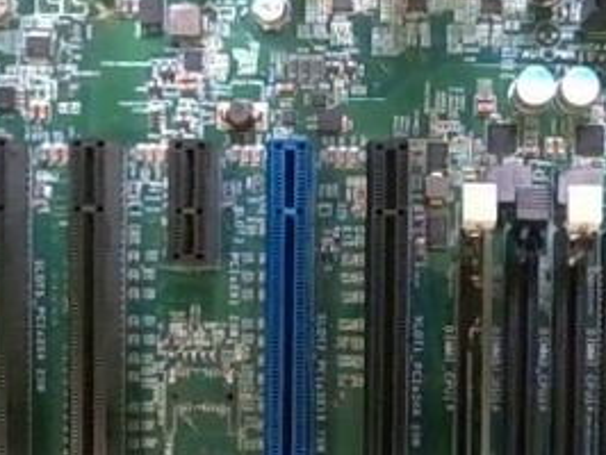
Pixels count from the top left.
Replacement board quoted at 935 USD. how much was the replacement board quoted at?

935 USD

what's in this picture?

A close-up of a green circuit board with black and blue expansion slots, memory slots with pale end clips on the right, and lots of small components.

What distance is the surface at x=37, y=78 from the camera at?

0.204 m

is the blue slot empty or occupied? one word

Empty

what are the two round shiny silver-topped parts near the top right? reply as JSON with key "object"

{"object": "capacitors"}

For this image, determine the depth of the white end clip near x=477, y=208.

0.180 m

